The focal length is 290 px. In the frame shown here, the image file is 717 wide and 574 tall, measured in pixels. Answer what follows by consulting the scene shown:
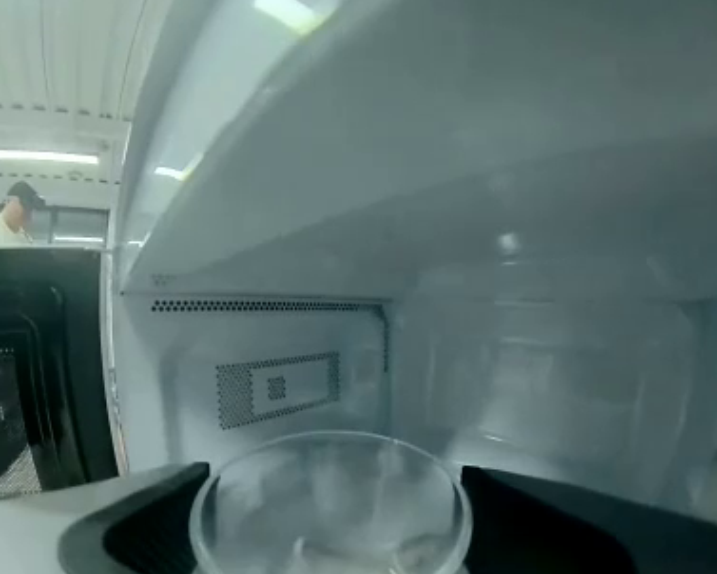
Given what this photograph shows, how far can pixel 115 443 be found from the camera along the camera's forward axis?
0.127 m

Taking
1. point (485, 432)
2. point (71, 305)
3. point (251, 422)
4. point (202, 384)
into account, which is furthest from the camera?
point (485, 432)

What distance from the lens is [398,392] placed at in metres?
0.312

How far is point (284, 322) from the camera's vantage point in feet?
0.779

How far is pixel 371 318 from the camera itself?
30.6 centimetres

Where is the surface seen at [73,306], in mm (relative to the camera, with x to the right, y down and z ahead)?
(-165, 6, 123)

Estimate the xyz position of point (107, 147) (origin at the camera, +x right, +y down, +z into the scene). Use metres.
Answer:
(-2.902, -1.778, 2.597)

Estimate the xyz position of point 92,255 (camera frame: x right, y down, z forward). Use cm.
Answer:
(-15.6, -2.4, 13.2)

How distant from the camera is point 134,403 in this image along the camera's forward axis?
0.434 feet

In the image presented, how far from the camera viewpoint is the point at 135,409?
0.133 meters

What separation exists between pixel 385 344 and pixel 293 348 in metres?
0.109

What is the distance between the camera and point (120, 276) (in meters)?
0.133

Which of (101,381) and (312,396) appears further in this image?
(312,396)

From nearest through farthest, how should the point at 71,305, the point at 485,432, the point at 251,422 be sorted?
the point at 71,305 → the point at 251,422 → the point at 485,432

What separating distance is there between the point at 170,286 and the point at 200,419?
101 millimetres

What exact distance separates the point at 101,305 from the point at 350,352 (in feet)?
0.748

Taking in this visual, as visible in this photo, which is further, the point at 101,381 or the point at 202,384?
the point at 202,384

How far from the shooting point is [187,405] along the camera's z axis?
0.168 meters

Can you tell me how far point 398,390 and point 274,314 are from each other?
0.172m

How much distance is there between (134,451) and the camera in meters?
0.128

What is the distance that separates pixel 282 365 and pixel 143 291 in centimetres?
13.5

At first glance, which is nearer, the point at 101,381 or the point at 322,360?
the point at 101,381

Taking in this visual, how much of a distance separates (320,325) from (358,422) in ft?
0.402
